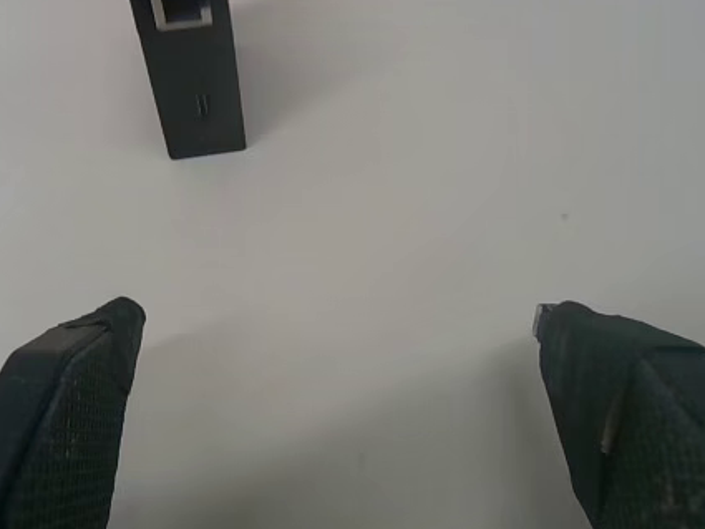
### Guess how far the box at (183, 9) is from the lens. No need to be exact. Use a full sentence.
From the viewpoint of this photo, the box at (183, 9) is 5 inches away.

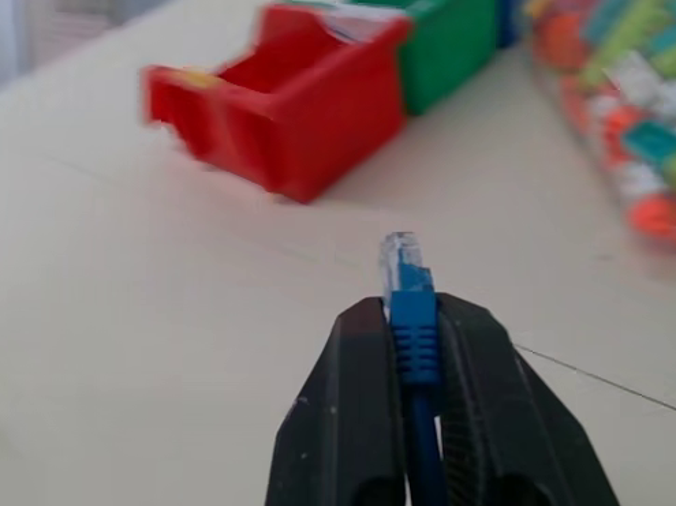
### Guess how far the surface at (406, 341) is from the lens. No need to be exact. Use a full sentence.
From the viewpoint of this photo, the surface at (406, 341) is 3 inches away.

